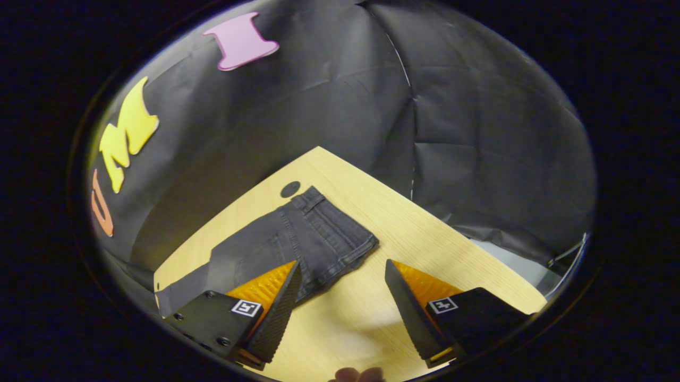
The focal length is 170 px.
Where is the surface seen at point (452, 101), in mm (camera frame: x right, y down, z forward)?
(389, -372, 412)

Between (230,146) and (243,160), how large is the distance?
6.0 cm

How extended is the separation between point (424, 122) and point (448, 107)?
12.3 cm

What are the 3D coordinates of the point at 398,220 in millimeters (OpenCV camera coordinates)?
(78, 39, 223)

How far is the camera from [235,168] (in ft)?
1.307

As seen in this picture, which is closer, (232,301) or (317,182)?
(232,301)

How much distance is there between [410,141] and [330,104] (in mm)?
367

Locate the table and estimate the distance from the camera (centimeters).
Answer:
[425, 223], 20.5 centimeters

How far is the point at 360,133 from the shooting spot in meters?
0.512

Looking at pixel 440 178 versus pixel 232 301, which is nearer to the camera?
pixel 232 301

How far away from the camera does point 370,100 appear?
1.524 ft

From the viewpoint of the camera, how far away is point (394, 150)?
0.603 metres

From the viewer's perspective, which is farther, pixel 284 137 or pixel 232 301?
pixel 284 137

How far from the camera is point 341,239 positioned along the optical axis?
0.660 ft

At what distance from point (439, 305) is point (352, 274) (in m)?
0.136

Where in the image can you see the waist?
(340, 223)

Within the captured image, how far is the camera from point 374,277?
173mm

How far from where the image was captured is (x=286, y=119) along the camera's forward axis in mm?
411

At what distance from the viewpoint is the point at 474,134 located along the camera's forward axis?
0.452 metres
